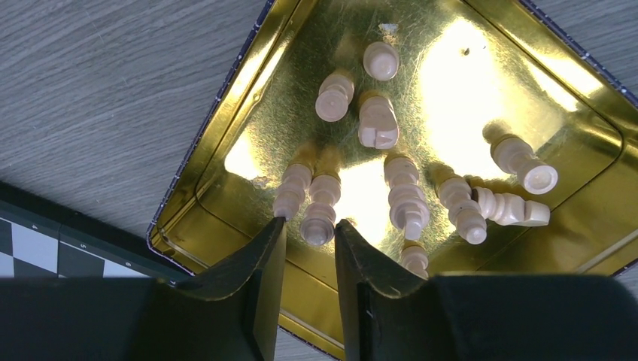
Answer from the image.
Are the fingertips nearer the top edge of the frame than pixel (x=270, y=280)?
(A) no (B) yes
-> (B)
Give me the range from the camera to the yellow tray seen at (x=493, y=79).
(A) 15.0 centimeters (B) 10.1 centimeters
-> (A)
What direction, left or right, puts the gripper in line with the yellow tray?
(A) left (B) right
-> (B)
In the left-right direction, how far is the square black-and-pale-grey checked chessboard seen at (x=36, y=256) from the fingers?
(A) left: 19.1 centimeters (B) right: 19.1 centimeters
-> (A)
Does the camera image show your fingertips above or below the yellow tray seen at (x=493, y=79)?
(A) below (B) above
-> (A)
